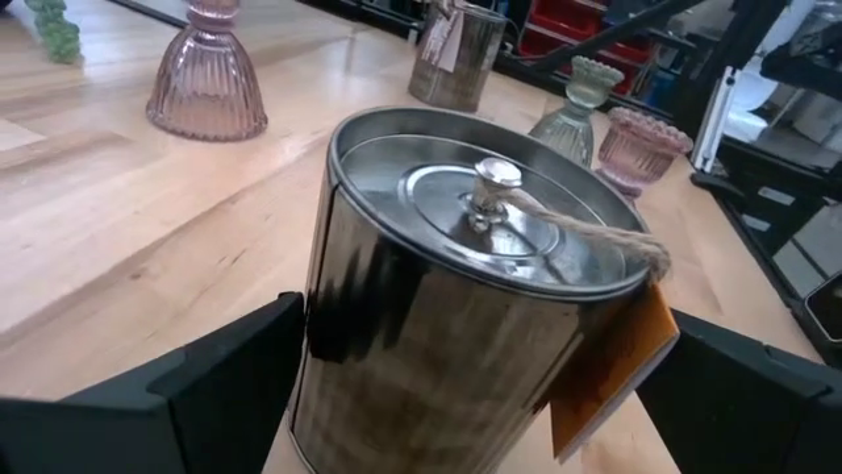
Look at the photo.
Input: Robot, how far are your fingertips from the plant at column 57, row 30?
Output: 360 mm
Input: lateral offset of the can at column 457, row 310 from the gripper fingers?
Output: 5 mm left
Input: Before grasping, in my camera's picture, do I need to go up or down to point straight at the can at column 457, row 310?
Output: Up
